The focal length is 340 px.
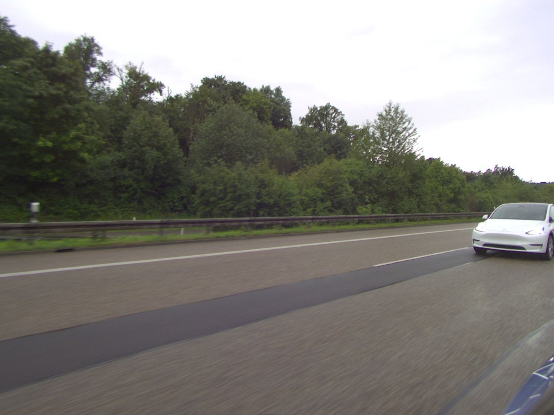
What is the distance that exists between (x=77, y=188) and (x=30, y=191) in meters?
3.25

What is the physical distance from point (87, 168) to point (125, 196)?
147 inches

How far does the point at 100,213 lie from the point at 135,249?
2010 cm

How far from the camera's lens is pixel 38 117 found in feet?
82.9

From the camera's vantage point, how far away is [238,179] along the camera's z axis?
18819 millimetres

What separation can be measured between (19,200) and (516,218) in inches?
1145

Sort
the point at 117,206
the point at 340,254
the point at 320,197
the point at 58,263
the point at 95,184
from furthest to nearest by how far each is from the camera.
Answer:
1. the point at 117,206
2. the point at 95,184
3. the point at 320,197
4. the point at 340,254
5. the point at 58,263

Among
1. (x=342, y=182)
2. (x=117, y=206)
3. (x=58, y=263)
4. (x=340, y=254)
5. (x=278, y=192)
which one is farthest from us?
(x=117, y=206)

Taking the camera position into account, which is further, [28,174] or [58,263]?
[28,174]

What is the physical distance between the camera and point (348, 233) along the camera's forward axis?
16.9m

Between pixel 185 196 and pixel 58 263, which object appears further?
pixel 185 196

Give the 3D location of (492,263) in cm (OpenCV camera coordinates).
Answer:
(547, 138, 891)

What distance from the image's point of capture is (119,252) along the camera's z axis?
32.3 feet

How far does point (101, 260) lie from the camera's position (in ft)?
27.8

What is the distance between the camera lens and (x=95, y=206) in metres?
27.9

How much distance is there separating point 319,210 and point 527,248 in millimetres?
13514

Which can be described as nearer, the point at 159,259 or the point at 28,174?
the point at 159,259

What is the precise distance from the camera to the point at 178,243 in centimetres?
1231

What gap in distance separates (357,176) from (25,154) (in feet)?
81.5

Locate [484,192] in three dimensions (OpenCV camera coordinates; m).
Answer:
(28.16, -1.93, 47.32)

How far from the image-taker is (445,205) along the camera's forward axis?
119 ft

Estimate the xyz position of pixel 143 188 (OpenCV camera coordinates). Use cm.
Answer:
(-1233, -172, 3140)

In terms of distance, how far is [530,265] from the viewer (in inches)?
349
